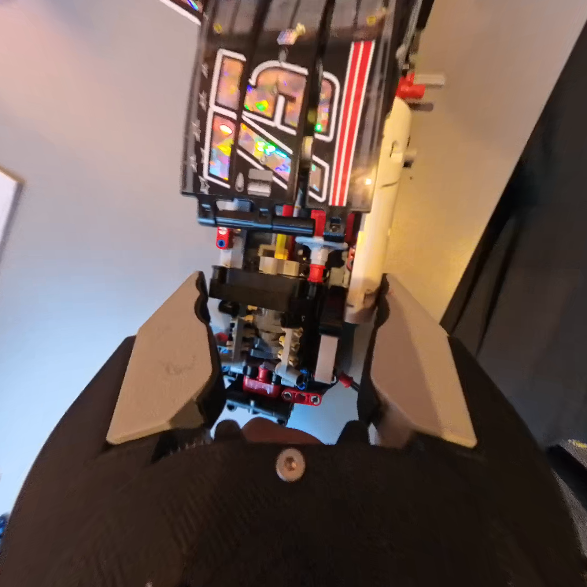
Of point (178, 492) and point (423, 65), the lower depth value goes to point (178, 492).
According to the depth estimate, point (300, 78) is 0.09 meters from the camera.
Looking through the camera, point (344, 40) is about 0.09 meters away.
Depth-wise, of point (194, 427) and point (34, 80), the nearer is point (194, 427).
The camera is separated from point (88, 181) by 0.19 meters.
